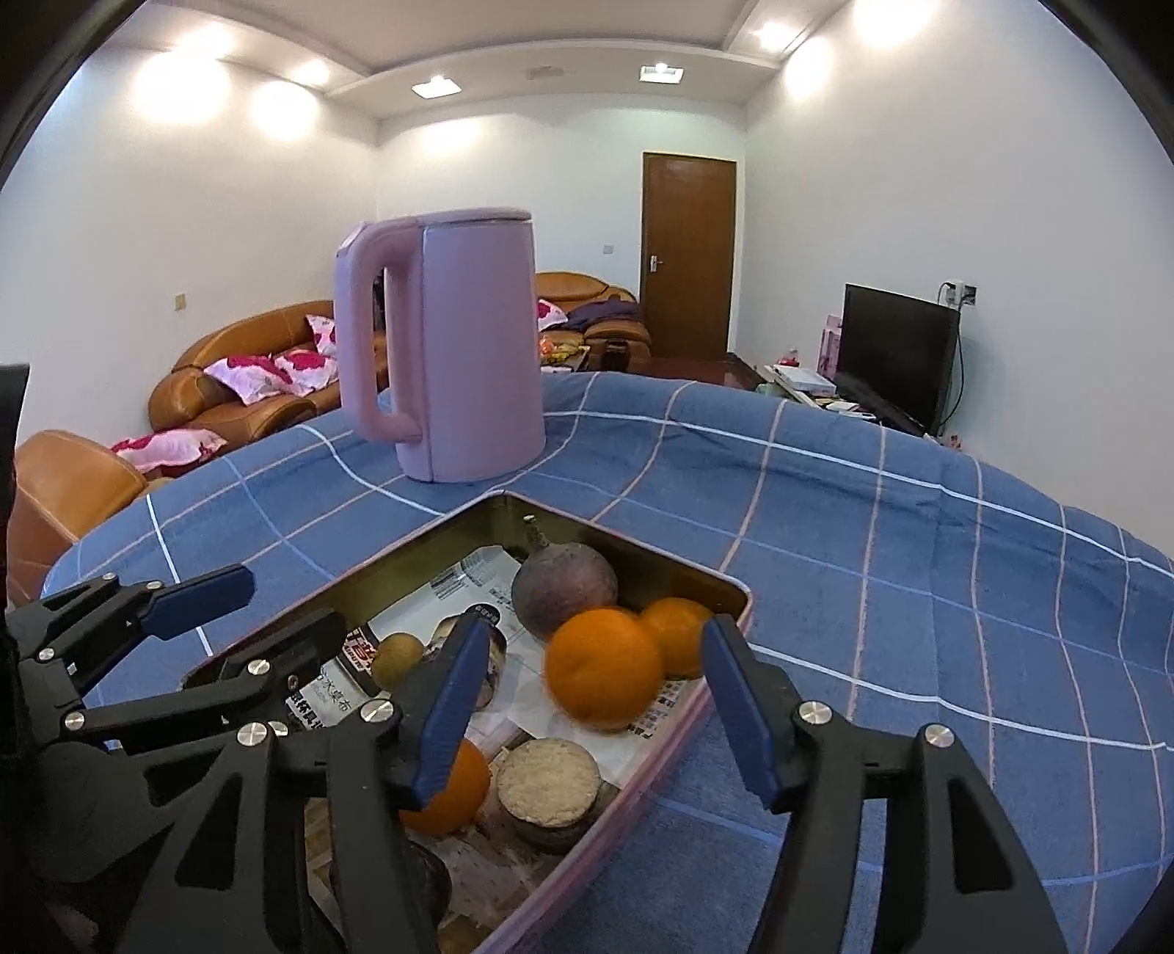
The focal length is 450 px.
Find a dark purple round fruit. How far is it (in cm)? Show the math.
Position in the image: (563, 591)
Edges: (531, 632), (579, 543)
Span in the image = √((579 − 531)² + (632 − 543)²) = 101 px
Real span ≈ 4.5 cm
Distance from the camera = focal length × real span / span in the image = 450 × 4.5 / 101 = 20.0 cm
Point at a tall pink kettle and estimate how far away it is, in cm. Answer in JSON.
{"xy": [440, 346], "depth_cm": 30.0}
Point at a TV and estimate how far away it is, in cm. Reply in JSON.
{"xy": [899, 351], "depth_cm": 132.7}
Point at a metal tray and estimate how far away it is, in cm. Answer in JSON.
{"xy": [737, 596], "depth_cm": 17.6}
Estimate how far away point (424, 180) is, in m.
3.31
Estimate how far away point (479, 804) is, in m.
0.12
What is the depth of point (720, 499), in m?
0.32
